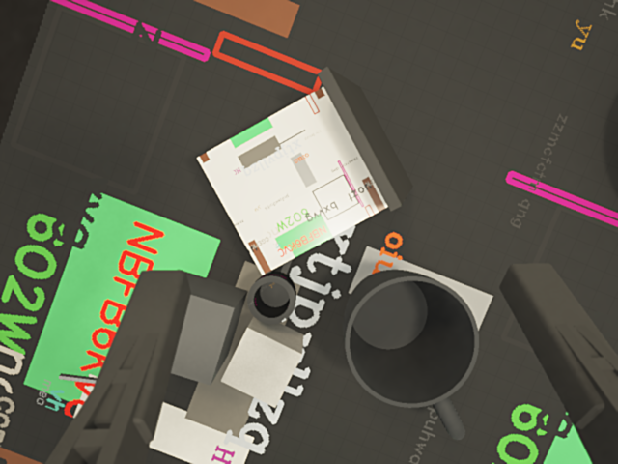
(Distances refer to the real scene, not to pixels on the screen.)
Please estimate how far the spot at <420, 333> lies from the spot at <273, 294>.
109 mm
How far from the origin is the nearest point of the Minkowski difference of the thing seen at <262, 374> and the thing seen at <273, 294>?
4 mm
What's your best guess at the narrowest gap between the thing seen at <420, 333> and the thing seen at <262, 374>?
28 mm
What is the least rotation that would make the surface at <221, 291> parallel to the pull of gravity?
0°
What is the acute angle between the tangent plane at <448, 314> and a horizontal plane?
84°
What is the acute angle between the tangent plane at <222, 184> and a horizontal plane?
0°
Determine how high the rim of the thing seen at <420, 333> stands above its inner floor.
65 mm
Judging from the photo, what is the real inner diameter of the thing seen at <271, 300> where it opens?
23 mm
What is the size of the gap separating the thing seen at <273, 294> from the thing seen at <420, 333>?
32 mm
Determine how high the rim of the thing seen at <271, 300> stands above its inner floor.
25 mm
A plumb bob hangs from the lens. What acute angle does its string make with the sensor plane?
87°
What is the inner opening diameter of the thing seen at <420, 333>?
68 mm
